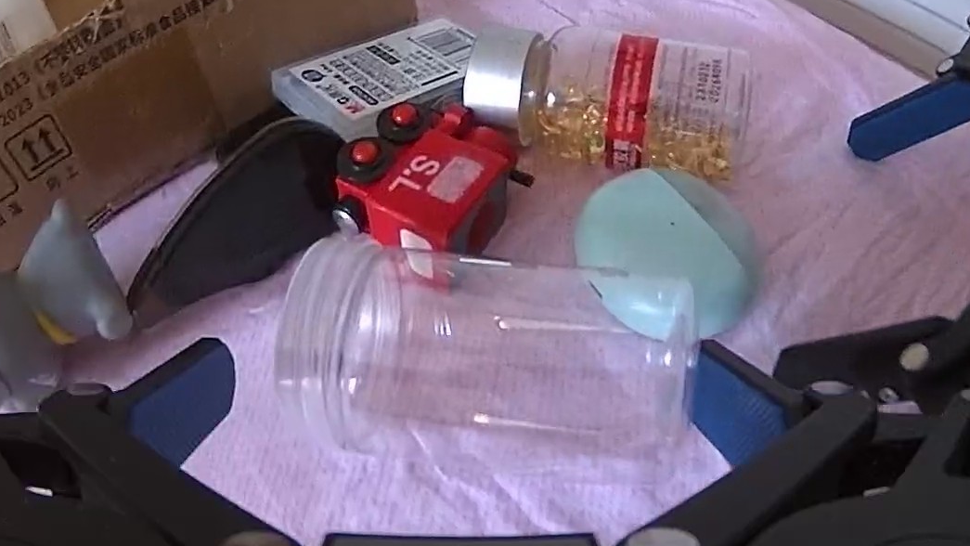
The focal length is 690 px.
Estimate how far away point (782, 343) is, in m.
0.178
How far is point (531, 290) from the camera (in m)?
0.129
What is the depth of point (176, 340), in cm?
20.1
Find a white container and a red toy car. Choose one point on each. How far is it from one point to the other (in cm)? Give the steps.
White container: pixel (5, 20), depth ≈ 26.7 cm
Red toy car: pixel (428, 184), depth ≈ 20.0 cm
Difference across the image ≈ 21.6 cm
Depth difference = 26.7 − 20.0 = 6.7 cm
Distance = √(difference across the image² + depth difference²) = √(21.6² + 6.7²) = 22.6 cm
